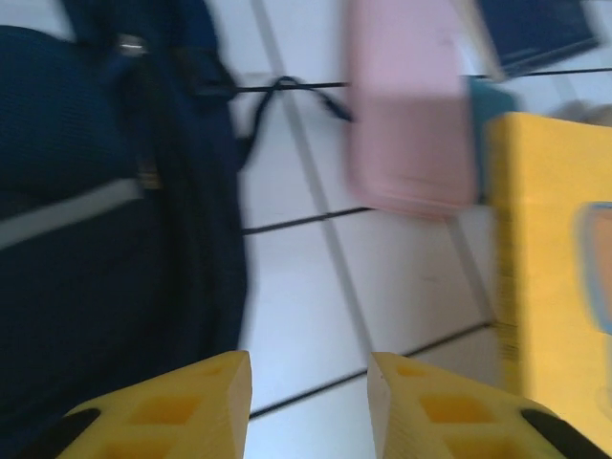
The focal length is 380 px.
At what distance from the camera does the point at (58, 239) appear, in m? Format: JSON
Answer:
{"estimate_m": 0.177}
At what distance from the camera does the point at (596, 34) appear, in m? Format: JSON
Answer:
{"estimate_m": 0.420}
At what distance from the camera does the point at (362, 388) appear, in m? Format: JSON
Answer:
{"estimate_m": 0.225}
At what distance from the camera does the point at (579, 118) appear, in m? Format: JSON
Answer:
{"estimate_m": 0.372}
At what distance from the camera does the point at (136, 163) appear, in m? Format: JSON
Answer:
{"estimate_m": 0.198}
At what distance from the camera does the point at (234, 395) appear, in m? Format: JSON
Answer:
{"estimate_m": 0.078}
